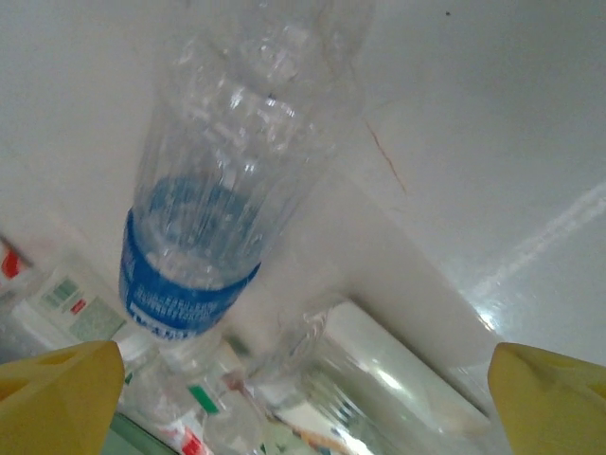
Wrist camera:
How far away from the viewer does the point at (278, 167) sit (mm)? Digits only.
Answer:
173
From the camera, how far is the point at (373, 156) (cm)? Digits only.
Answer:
15.0
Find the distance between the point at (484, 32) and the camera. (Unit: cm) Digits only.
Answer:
11.1
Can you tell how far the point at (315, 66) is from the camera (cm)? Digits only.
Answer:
13.9
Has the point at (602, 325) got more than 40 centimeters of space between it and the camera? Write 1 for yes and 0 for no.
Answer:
0
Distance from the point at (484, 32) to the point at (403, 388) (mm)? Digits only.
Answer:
166
